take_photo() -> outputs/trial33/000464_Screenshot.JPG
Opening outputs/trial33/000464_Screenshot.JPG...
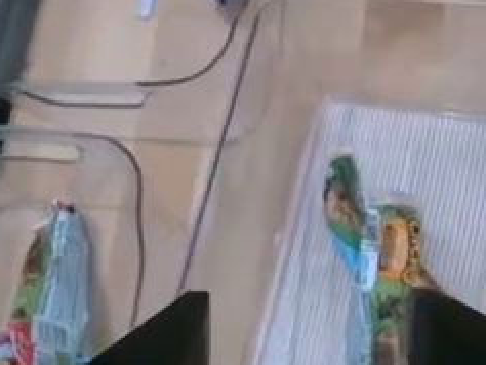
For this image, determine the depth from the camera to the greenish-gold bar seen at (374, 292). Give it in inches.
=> ~12.9 inches
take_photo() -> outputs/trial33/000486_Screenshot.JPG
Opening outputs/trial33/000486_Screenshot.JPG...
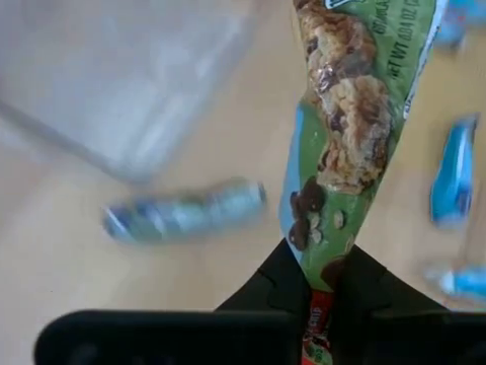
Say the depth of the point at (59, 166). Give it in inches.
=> ~10.9 inches
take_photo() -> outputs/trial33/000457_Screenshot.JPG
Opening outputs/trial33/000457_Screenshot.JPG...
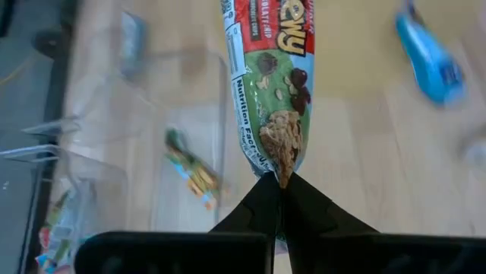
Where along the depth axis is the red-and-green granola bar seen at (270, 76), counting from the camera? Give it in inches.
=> ~3.8 inches
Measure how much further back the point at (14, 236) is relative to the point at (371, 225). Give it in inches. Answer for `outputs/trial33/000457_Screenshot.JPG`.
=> ~3.9 inches
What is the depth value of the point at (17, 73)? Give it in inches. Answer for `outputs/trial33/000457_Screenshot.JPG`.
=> ~19.2 inches
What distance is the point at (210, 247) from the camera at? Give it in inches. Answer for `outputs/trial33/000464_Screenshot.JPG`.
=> ~15.2 inches
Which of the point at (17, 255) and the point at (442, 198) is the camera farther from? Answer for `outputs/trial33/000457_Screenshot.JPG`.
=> The point at (17, 255)
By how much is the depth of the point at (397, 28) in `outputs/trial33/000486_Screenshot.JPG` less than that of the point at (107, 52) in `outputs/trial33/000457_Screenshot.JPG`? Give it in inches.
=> 15.4 inches
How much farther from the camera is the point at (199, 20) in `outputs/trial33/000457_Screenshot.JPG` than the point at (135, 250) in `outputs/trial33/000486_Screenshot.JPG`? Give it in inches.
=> 5.8 inches
